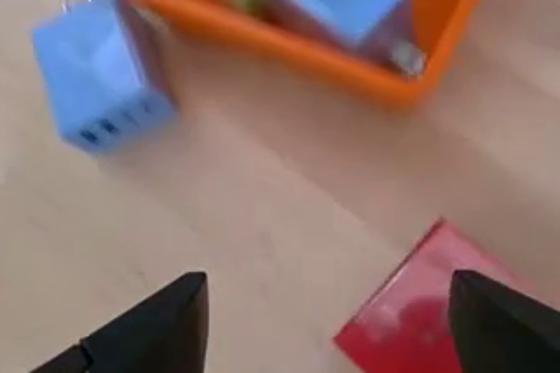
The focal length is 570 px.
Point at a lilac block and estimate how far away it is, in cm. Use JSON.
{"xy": [103, 65], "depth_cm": 23.5}
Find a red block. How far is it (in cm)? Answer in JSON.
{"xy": [428, 333], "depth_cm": 17.9}
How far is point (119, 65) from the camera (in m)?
0.233
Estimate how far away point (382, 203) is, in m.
0.219
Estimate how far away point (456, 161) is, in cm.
21.5
